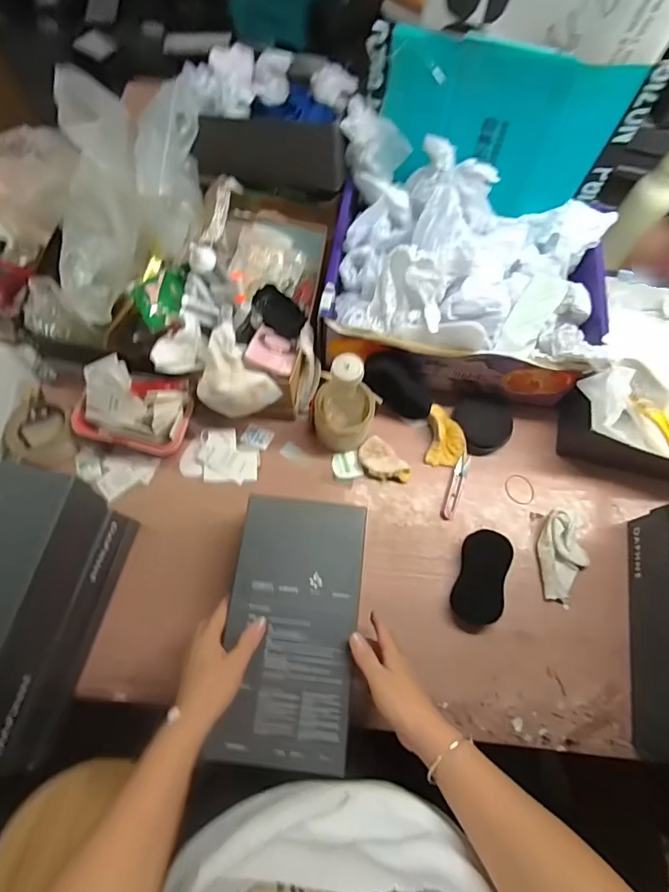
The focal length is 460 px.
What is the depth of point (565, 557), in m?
0.639
